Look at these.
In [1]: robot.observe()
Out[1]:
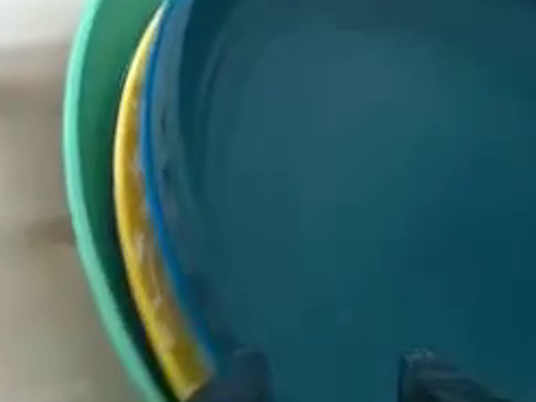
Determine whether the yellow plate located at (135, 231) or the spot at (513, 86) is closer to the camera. yellow plate located at (135, 231)
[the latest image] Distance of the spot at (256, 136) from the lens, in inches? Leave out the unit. 6.8
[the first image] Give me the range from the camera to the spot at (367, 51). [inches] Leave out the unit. 7.9
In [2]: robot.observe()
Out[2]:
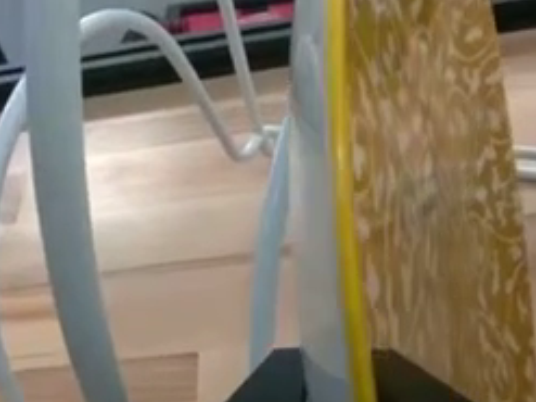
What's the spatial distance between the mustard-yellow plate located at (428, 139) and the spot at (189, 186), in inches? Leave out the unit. 8.7
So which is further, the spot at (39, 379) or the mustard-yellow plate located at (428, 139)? spot at (39, 379)
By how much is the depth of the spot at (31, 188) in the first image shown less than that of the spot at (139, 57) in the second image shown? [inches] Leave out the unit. 8.9
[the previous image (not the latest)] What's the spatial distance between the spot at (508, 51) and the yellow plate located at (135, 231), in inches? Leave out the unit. 5.5
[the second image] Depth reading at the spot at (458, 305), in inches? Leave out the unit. 6.1
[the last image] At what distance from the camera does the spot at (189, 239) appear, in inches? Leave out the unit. 13.0
